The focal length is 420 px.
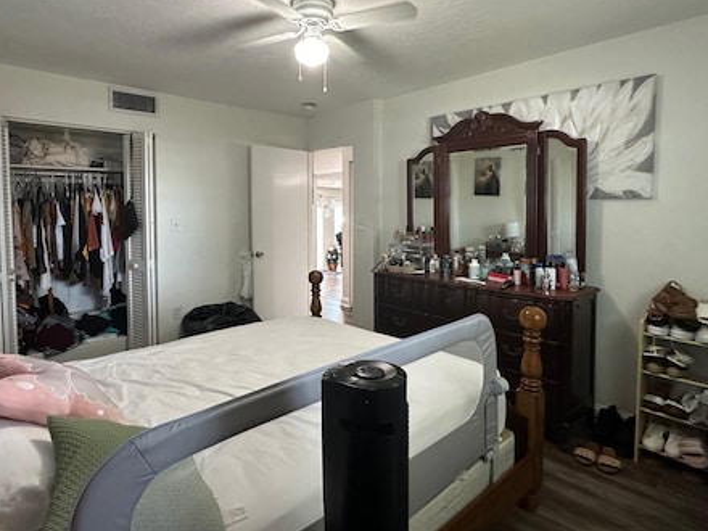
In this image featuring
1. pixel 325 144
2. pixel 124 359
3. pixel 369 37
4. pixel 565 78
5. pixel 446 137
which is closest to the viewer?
pixel 124 359

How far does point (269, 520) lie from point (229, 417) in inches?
16.0

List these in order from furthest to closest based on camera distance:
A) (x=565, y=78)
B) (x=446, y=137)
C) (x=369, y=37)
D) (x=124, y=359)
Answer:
1. (x=446, y=137)
2. (x=565, y=78)
3. (x=369, y=37)
4. (x=124, y=359)

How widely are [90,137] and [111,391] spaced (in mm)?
2959

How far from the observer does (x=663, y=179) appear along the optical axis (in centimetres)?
254

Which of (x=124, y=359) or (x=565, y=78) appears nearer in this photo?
(x=124, y=359)

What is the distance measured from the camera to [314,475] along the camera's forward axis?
4.06 feet

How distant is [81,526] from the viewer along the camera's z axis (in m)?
0.70

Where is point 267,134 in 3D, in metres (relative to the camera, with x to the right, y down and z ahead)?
(-0.93, -1.41, 4.29)

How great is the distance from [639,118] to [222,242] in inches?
134

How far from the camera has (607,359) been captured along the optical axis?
2.87 meters

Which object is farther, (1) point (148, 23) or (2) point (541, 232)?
(2) point (541, 232)

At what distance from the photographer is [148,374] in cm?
184

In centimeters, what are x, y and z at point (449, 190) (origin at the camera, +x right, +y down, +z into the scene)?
(75, -62, 342)

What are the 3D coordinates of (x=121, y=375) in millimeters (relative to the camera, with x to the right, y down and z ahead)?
(-1028, 475, 1819)

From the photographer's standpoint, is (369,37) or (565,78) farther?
(565,78)

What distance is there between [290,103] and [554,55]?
227 cm

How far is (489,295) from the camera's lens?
9.32 ft

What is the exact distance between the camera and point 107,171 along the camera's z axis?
355 cm

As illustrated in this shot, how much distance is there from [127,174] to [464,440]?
3.26 m

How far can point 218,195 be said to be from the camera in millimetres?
3967

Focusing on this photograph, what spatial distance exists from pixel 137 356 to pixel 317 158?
13.2ft

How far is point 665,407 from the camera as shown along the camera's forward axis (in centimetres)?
246
